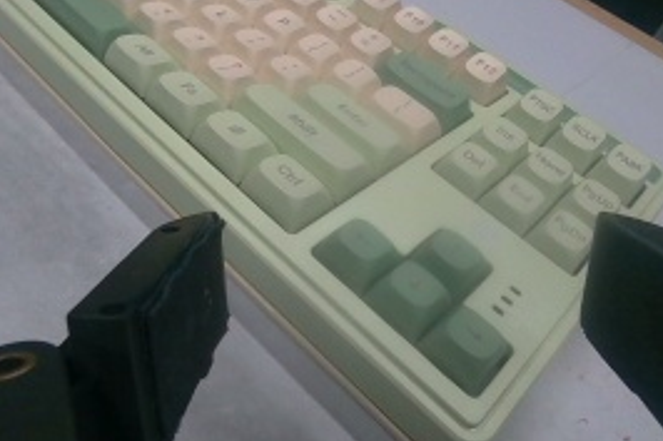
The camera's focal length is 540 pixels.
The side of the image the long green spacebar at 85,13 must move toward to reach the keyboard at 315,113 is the right.
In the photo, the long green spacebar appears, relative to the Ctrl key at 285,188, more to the left.
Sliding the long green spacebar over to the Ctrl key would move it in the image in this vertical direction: down.
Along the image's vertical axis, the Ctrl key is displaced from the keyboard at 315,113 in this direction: down.
